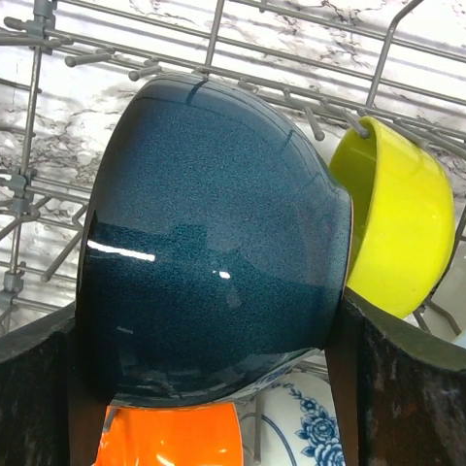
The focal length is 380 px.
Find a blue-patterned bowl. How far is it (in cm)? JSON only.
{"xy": [216, 237], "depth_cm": 9.0}
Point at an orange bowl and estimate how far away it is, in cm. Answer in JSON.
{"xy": [197, 436], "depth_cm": 20.8}
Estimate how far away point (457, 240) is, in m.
0.30
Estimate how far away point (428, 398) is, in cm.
6.1
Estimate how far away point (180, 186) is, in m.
0.09
